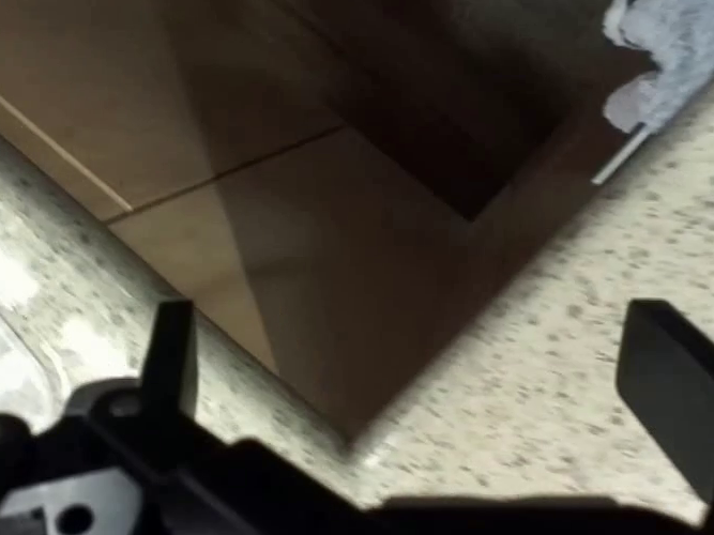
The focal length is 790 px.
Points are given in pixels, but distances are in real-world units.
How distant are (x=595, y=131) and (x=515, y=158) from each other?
36.0 centimetres

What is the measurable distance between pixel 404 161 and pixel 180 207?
69.6cm

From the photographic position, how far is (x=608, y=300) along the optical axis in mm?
323

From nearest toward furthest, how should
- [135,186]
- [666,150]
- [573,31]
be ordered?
[666,150] < [135,186] < [573,31]

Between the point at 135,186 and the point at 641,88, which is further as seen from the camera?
the point at 135,186

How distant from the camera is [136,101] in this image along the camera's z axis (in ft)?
2.07

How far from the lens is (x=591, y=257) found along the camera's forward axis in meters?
0.32

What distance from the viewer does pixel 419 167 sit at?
1.18 metres

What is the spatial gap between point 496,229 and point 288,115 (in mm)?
272

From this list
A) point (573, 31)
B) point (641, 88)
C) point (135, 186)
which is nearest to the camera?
point (641, 88)

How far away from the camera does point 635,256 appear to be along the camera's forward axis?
31.7 centimetres

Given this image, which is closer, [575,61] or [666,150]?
[666,150]

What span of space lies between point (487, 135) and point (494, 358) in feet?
2.81

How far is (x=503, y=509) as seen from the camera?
9.9 centimetres

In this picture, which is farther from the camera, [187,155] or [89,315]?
[187,155]

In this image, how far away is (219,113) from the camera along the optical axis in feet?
2.46

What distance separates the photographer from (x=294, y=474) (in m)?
0.09

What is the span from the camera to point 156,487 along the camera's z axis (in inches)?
3.77

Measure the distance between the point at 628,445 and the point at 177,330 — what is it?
0.25 metres

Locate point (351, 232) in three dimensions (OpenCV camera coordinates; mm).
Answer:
(-6, -32, 727)

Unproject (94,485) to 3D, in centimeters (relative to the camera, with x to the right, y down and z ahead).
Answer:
(-3.8, 3.1, 11.0)

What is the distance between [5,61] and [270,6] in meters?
0.69

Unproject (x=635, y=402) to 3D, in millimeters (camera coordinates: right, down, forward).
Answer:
(54, 27, 162)
